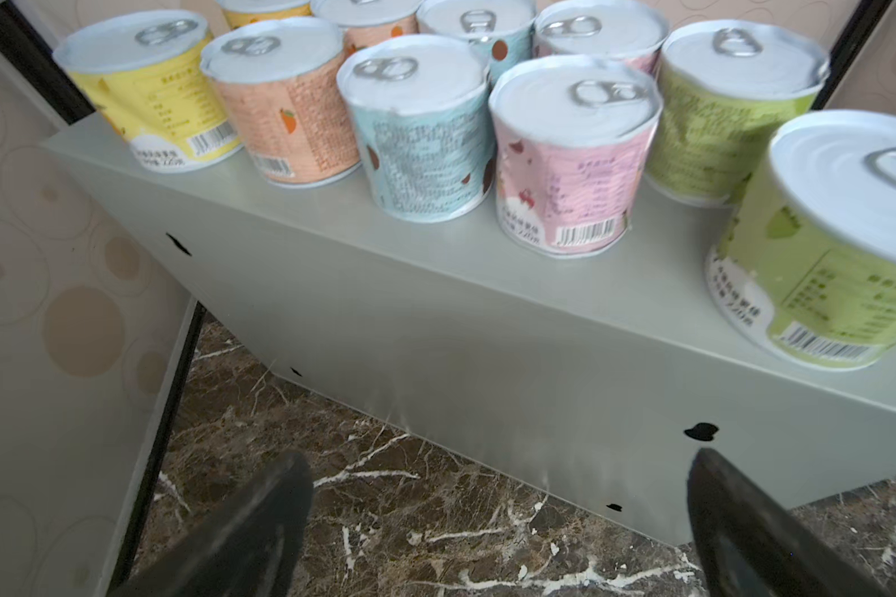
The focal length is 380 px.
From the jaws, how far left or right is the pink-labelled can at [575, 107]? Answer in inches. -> Something like 1.4 inches right.
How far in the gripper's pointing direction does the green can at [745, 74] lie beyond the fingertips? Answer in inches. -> 5.1 inches.
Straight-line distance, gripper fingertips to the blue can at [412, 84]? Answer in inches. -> 6.2 inches away.
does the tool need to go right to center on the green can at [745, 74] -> yes
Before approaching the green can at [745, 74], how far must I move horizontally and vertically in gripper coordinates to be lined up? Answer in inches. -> It's 4.6 inches right and 3.1 inches up.
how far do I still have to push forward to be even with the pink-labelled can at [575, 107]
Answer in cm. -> I'd say 11.1 centimetres.
